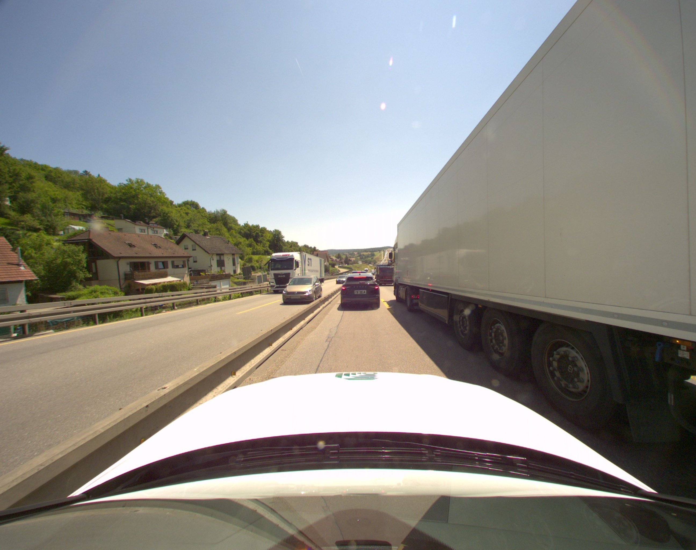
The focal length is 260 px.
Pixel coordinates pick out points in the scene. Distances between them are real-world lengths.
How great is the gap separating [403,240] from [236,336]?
7.63 meters

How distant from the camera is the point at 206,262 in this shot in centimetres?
6001

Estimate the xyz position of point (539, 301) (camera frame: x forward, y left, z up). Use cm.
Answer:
(292, -210, -31)

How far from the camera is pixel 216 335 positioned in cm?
684

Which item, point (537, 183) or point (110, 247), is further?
point (110, 247)

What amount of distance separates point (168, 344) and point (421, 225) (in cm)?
737

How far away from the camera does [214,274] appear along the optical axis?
177 feet

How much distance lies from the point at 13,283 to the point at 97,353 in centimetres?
3405

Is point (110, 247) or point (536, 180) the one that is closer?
point (536, 180)

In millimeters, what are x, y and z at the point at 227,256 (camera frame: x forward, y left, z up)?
(66864, 32214, 4177)

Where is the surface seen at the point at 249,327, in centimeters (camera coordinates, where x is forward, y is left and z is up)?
(787, 312, -161)

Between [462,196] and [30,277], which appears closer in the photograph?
[462,196]

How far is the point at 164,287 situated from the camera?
3605 cm

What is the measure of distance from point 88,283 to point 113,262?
403cm

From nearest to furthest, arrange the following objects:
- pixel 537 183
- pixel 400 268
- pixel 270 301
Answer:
pixel 537 183, pixel 400 268, pixel 270 301

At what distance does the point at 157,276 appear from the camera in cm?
3746

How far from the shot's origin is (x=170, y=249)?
4313 centimetres

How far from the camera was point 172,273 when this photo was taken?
138 ft

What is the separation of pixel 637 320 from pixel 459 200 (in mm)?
3595

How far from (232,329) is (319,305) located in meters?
4.15

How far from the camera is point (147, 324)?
29.5 ft

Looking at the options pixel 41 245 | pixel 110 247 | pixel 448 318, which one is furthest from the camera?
pixel 110 247

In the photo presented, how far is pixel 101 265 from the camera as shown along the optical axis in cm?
3359
